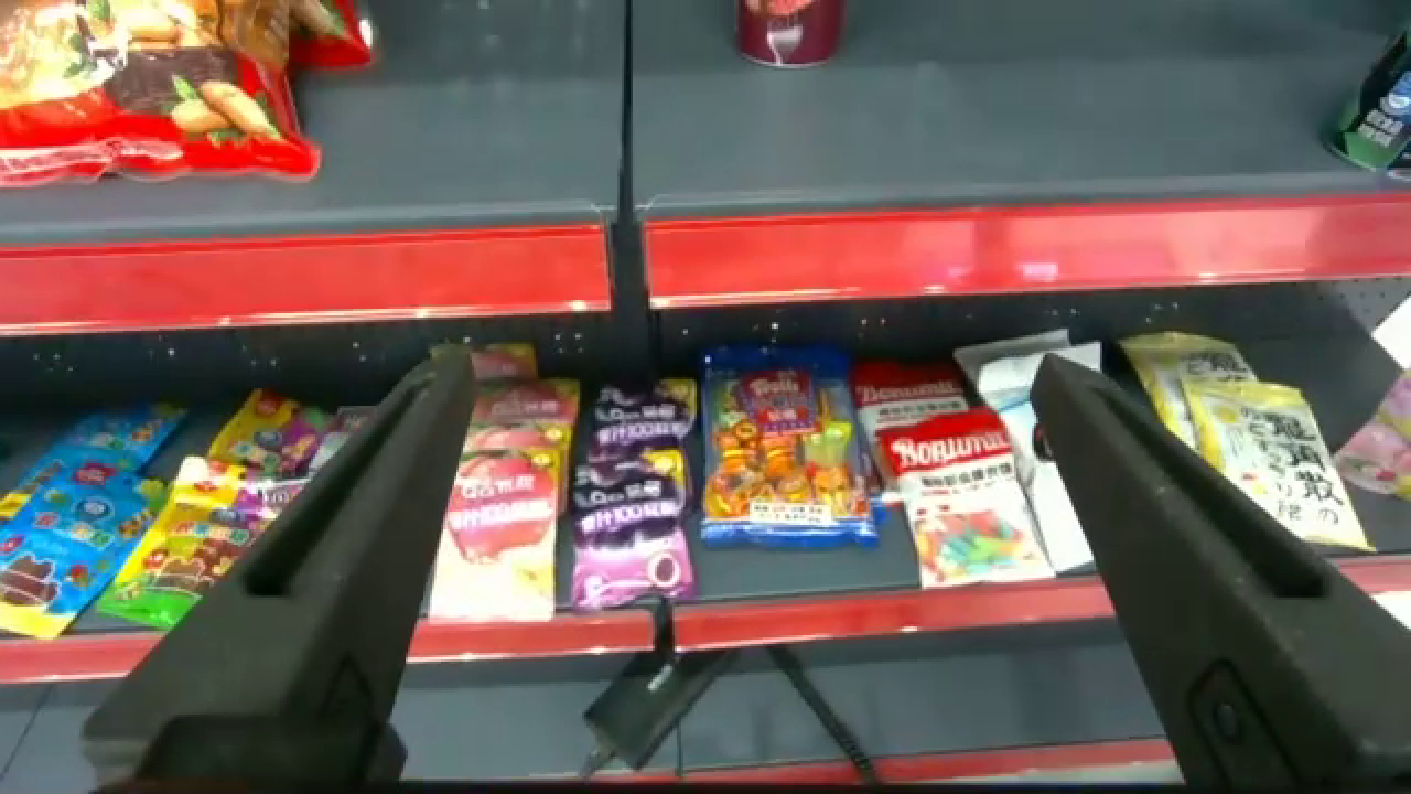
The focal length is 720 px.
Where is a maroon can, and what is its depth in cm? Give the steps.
Location: (805, 40)
Edge pixels: (737, 34), (841, 34)
Apparent size = 841 − 737 = 104 px
True size ≈ 5.9 cm
Depth = focal length × true size / apparent size = 720 × 5.9 / 104 = 40.8 cm
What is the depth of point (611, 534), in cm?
62.7
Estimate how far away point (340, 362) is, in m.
0.791
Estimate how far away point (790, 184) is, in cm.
32.1
